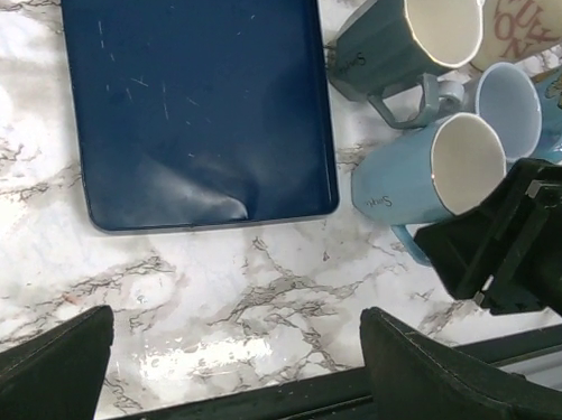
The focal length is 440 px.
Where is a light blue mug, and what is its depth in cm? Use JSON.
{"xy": [426, 177], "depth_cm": 32.1}
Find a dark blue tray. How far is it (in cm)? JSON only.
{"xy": [200, 84], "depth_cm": 35.5}
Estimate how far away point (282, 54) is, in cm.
38.6
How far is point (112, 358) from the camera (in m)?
0.326
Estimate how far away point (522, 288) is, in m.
0.271
